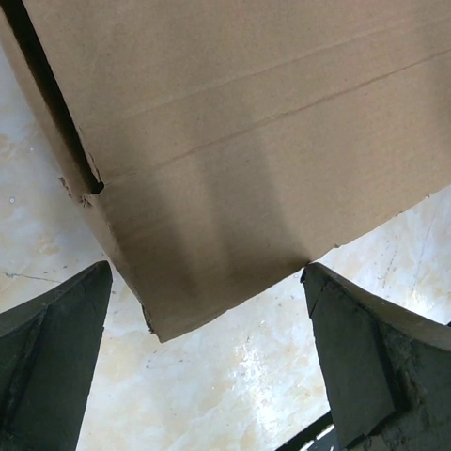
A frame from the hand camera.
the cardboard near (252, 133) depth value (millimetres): 129
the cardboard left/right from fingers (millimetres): 14 right
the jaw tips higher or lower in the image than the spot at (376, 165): lower
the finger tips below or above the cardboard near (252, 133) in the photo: below
